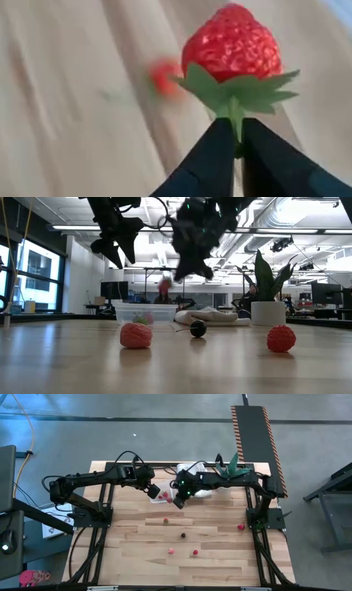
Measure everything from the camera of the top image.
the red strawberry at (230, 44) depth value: 110 mm
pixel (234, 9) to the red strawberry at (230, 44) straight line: 17 mm
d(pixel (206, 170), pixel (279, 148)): 20 mm
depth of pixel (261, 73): 110 mm
